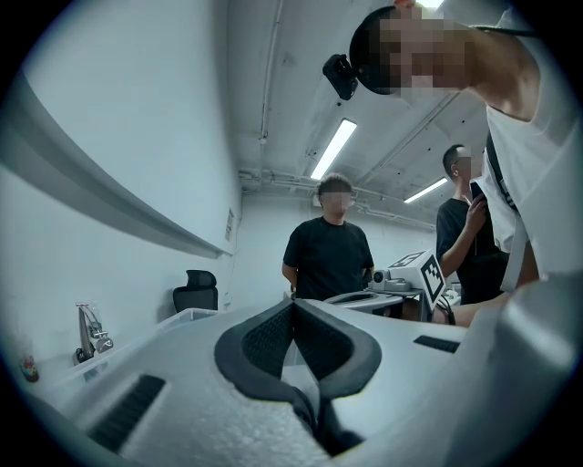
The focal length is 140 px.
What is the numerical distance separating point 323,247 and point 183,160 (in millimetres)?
1135

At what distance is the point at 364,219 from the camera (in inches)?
156.22

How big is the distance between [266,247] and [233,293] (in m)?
1.235

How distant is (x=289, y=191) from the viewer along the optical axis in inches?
137.63

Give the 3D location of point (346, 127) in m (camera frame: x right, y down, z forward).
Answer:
(0.664, -1.245, 1.382)

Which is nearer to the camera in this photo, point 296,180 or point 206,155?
point 206,155

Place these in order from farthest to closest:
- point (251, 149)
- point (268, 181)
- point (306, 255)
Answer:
point (268, 181) → point (251, 149) → point (306, 255)

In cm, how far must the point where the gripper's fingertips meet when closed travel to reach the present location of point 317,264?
69.8

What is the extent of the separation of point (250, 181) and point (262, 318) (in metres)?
3.146

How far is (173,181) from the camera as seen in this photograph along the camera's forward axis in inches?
27.99

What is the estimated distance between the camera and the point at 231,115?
1481mm

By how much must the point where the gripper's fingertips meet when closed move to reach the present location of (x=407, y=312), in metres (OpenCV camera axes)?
(0.134, 0.049, 0.014)

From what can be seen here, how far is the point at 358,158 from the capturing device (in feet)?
8.420

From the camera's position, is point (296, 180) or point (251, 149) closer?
point (251, 149)

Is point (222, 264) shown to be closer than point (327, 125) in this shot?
No

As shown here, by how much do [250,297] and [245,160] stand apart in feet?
9.143

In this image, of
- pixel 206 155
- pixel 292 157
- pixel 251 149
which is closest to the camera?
pixel 206 155

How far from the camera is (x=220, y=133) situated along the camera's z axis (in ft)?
4.368

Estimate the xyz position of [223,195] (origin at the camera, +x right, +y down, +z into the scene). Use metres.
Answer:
(-1.000, -0.497, 1.867)

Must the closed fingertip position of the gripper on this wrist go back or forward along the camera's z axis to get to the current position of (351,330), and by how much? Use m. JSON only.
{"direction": "back", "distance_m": 0.052}

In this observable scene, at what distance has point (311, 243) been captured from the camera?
2.655 ft

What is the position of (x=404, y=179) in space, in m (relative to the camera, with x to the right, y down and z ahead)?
(3.156, -1.408, 3.084)

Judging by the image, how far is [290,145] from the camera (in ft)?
7.452

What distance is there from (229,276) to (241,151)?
2421mm

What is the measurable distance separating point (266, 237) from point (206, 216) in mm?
1891

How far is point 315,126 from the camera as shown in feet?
5.739

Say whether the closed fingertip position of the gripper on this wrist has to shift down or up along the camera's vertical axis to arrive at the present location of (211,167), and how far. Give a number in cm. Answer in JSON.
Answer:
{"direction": "up", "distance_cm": 73.0}
